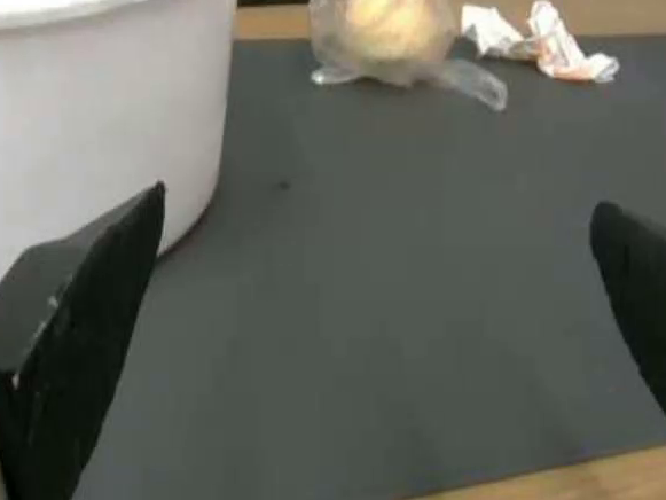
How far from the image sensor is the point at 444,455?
174mm

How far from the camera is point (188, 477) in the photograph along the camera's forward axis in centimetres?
16.4

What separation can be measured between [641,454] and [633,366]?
35 millimetres

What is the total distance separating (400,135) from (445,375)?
172 millimetres

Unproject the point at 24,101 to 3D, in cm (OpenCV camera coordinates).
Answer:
(-9.0, -3.3, 16.0)

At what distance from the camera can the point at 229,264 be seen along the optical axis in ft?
0.784

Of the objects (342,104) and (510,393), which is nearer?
(510,393)

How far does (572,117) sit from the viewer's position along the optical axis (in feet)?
1.264

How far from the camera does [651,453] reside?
17.6 cm

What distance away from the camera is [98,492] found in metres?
0.159

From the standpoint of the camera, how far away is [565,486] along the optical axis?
16.8cm

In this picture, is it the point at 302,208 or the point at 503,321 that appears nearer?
the point at 503,321

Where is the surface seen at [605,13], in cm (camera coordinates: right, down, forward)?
(32.7, -21.3, 65.4)

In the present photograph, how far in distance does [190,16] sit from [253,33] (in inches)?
12.60

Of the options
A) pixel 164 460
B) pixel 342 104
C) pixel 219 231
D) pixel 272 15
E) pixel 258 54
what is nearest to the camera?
pixel 164 460

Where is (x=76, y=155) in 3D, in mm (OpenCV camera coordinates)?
(-83, -23, 178)

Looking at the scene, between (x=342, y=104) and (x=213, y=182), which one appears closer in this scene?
(x=213, y=182)

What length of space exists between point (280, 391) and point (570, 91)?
336 millimetres

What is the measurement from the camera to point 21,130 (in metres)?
0.163

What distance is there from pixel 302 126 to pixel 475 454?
0.698 feet

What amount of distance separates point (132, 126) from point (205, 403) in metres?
0.075

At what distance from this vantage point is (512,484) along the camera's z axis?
0.169 metres

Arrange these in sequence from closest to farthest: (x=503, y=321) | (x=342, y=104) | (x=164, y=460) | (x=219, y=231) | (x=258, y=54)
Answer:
(x=164, y=460)
(x=503, y=321)
(x=219, y=231)
(x=342, y=104)
(x=258, y=54)
